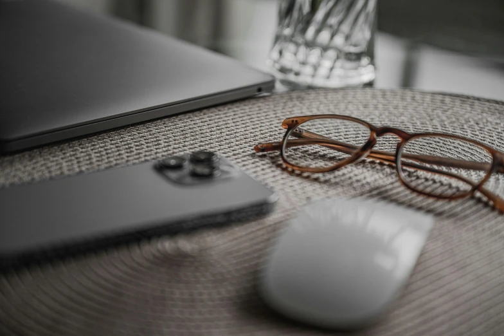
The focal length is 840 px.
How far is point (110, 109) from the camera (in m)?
0.506
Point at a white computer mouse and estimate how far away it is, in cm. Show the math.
Position in the image: (342, 262)
Edge pixels: (264, 298), (432, 219)
Apparent span = √((432 − 264)² + (298 − 219)²) = 186 px
Physical span ≈ 7.9 cm
Depth = focal length × physical span ÷ apparent span = 840 × 7.9 ÷ 186 = 35.7 cm
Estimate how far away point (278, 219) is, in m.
0.415
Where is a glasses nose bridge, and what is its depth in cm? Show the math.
Position in the image: (391, 132)
Edge pixels: (375, 129), (409, 136)
Apparent span = √((409 − 375)² + (136 − 129)²) = 35 px
Physical span ≈ 2.0 cm
Depth = focal length × physical span ÷ apparent span = 840 × 2.0 ÷ 35 = 48.0 cm
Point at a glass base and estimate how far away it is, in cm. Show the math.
Position in the image: (326, 81)
Edge pixels: (276, 78), (374, 77)
Apparent span = √((374 − 276)² + (78 − 77)²) = 98 px
Physical span ≈ 7.8 cm
Depth = focal length × physical span ÷ apparent span = 840 × 7.8 ÷ 98 = 66.9 cm
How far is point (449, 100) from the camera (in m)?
0.595
